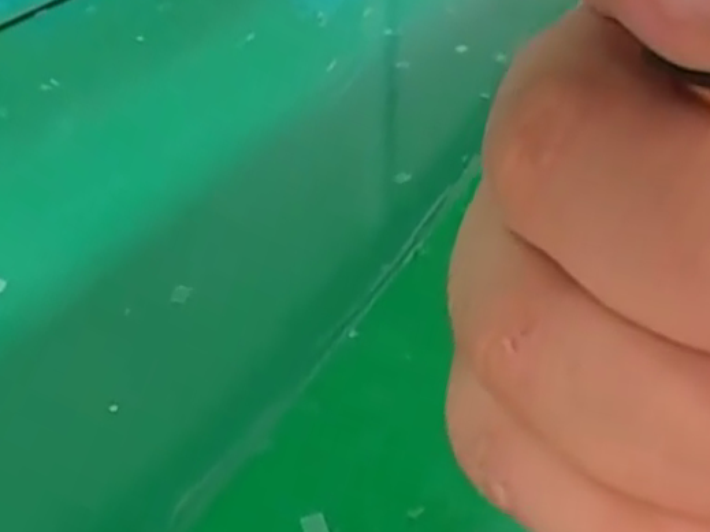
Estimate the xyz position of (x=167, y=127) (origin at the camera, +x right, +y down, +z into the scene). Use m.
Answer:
(-0.120, -0.089, 0.607)

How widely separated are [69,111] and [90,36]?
11.4 centimetres

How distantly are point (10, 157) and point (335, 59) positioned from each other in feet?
0.788

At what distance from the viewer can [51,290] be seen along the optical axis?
0.467 m

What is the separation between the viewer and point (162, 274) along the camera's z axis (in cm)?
47.8

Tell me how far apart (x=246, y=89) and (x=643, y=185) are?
56.9 centimetres

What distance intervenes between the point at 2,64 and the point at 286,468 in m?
0.416

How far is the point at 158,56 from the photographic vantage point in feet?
2.215

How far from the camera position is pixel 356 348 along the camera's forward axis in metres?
0.426

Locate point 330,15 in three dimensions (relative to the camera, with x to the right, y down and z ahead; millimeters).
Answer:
(-19, -197, 729)

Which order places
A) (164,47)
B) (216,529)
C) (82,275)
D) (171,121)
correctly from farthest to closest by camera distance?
(164,47) > (171,121) > (82,275) > (216,529)

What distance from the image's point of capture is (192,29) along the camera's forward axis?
714mm

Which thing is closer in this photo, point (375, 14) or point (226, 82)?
point (226, 82)

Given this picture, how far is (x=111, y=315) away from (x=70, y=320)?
1.9 centimetres

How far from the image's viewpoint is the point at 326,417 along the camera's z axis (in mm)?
398

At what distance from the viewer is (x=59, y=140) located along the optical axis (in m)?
0.577

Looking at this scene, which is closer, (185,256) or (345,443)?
(345,443)

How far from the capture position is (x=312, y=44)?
2.295ft

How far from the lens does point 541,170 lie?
0.339 ft

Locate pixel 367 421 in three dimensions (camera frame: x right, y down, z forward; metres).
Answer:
(0.005, 0.065, 0.396)

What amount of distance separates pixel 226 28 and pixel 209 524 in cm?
45.7

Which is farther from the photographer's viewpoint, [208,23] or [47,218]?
[208,23]

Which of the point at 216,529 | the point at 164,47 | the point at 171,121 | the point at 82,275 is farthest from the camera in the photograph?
the point at 164,47
